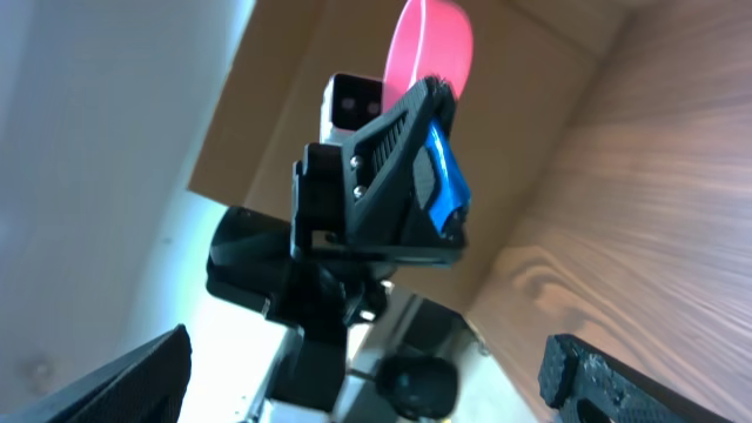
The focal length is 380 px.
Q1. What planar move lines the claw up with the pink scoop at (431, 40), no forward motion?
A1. right by 2.8 cm, up by 7.0 cm

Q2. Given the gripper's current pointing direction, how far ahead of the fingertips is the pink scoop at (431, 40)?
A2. 12.9 cm

